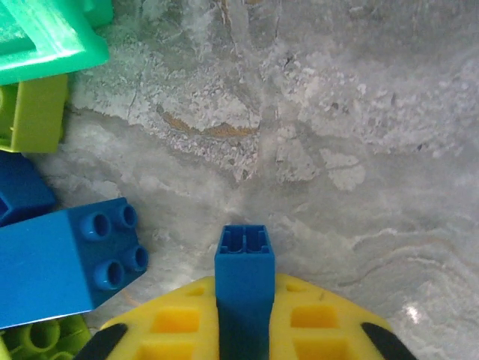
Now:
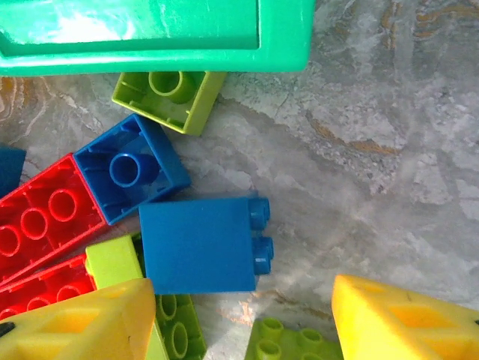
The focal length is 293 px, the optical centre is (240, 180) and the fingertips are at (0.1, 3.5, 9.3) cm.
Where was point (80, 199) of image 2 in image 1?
out of view
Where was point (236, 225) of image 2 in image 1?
[63, 241]
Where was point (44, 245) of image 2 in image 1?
out of view
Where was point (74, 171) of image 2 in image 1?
out of view
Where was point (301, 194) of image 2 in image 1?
[168, 194]
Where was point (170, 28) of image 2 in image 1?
out of view
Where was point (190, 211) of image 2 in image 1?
[18, 234]
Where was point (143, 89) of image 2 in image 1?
out of view
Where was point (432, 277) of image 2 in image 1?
[317, 261]
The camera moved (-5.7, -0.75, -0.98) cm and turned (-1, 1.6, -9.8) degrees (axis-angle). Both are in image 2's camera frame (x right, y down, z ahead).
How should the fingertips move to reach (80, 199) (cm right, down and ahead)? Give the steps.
Match in image 1: out of view, so can't triangulate
Depth by eye ~ 11.7 cm
Right of the camera = (x - centre x) * depth / focal length = (80 - 240) * 11.7 / 293 = -6.4 cm
Down from the camera = (y - centre y) * depth / focal length = (199 - 180) * 11.7 / 293 = 0.8 cm
Offset = (right, down, depth) - fingertips = (-6.4, 0.8, 11.7) - (0.1, 3.5, 9.3) = (-6.5, -2.7, 2.4) cm
If I closed now, would that point be between the fingertips? no
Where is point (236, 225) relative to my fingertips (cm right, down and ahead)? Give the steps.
Match in image 1: (63, 241)
Lens distortion: small
With the camera's turn undone = (63, 241) rotated by (1, -1.6, 9.8) degrees = (45, 205)
Parallax in x = 45 - 236 = -191 px
Pixels from centre = 45 - 240 = -195 px
Depth = (focal length * move right - pixels from centre * move ahead) / parallax = (293 * (-5.7) - (-195) * (-0.98)) / (-191) = (-1670.1 - 191.1) / (-191) = -1861.2 / (-191) = 9.7 cm
Right of the camera = (x - centre x) * depth / focal length = (236 - 240) * 9.7 / 293 = -0.1 cm
Down from the camera = (y - centre y) * depth / focal length = (225 - 180) * 9.7 / 293 = 1.5 cm
Offset = (right, down, depth) - fingertips = (-0.1, 1.5, 9.7) - (0.1, 3.5, 9.3) = (-0.2, -2.0, 0.4) cm
If I closed now, would that point be between the fingertips? maybe
